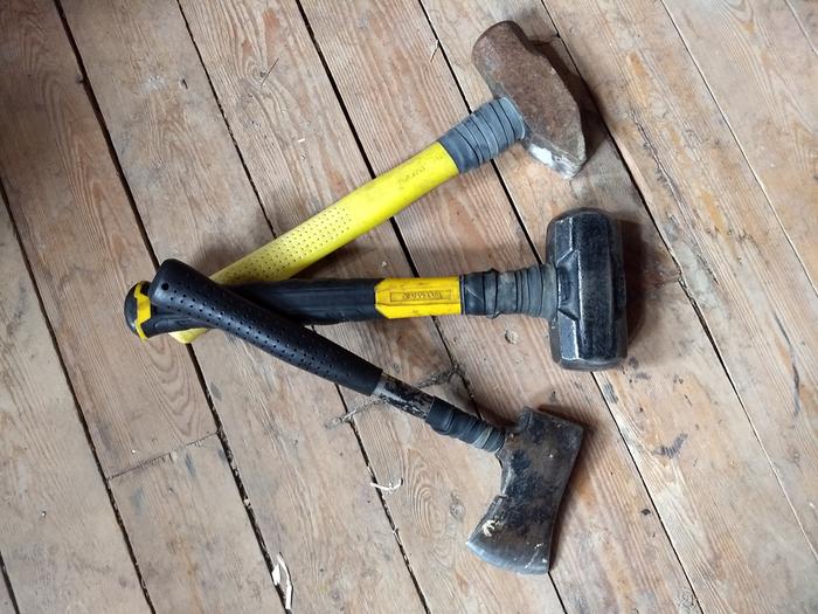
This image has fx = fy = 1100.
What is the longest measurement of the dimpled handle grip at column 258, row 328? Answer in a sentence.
The object referred to as the dimpled handle grip at column 258, row 328 is roughly 182mm long.
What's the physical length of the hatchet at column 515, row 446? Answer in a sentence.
In real life, the hatchet at column 515, row 446 is about 361mm long.
